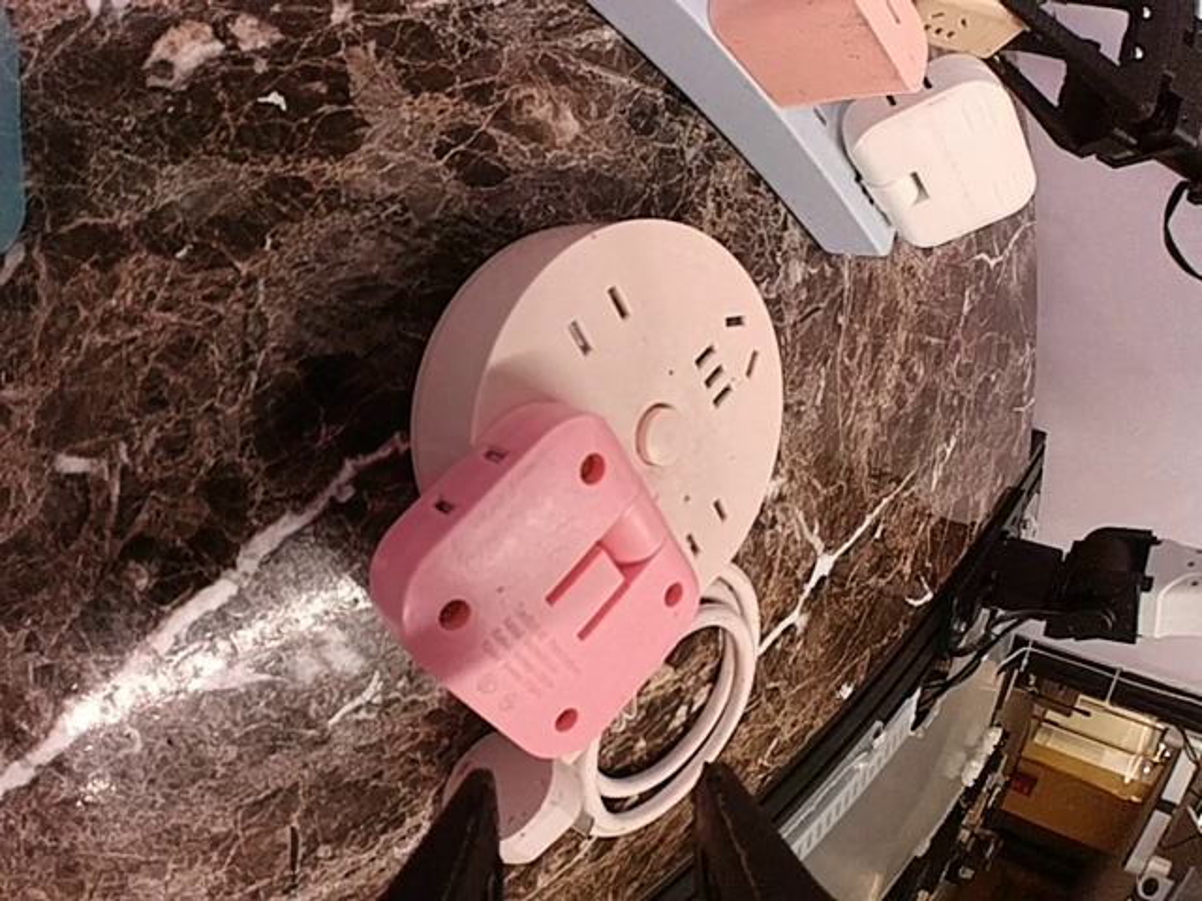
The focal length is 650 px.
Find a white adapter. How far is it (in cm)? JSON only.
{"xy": [941, 154], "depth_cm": 16.5}
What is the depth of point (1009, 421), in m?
0.46
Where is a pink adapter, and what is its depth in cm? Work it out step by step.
Location: (536, 580)
Endpoints: (441, 682), (642, 482)
Size in the image = √((642 - 441)² + (682 - 482)²) = 284 px
True size ≈ 5.4 cm
Depth = focal length · true size / size in the image = 650 · 5.4 / 284 = 12.4 cm
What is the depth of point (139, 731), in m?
0.11
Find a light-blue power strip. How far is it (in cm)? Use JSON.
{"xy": [791, 145], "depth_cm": 17.1}
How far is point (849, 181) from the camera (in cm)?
18.7
